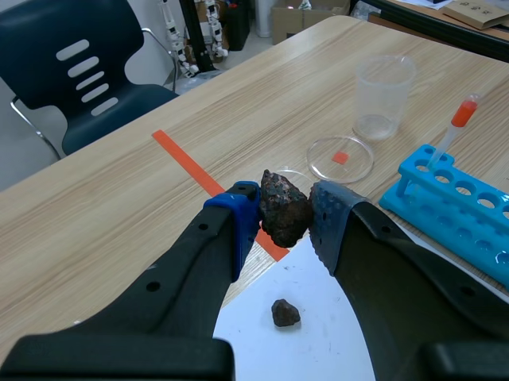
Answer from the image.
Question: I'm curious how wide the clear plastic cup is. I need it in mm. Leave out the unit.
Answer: 63

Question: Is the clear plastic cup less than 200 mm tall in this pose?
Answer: Yes

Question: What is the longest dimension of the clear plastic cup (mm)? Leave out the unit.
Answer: 115

